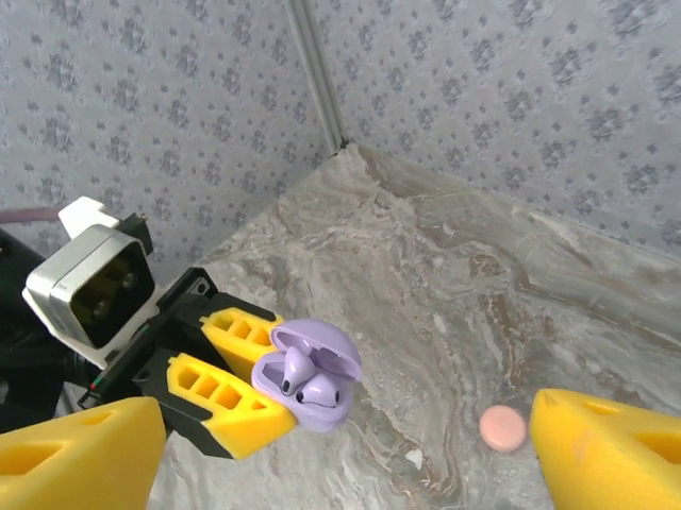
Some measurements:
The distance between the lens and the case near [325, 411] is 18.3 centimeters.
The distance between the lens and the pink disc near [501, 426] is 44.9 centimeters.
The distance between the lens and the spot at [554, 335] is 52.3 centimeters.
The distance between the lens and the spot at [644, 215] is 55.7 centimeters.
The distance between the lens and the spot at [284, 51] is 79.9 centimeters.
